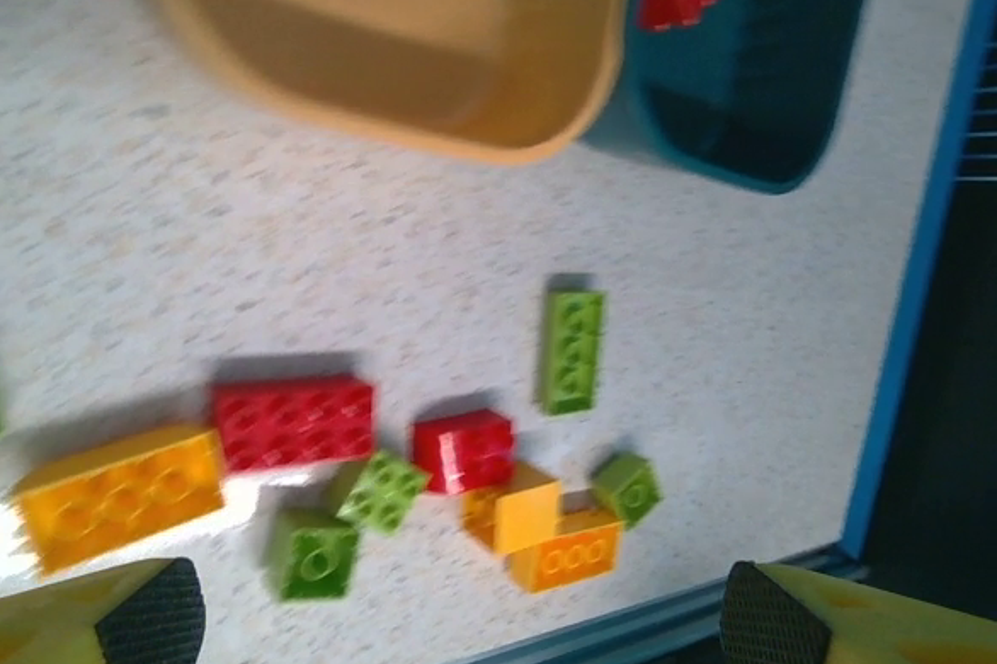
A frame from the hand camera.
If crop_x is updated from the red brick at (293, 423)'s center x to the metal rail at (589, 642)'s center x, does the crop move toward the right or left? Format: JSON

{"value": "right"}

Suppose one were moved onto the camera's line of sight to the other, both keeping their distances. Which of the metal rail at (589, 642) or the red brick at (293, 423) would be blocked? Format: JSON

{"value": "the metal rail"}

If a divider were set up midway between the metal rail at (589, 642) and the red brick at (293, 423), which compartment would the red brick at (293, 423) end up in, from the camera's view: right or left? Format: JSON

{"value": "left"}

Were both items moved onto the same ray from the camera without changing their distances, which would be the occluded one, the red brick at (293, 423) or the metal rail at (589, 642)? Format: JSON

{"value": "the metal rail"}

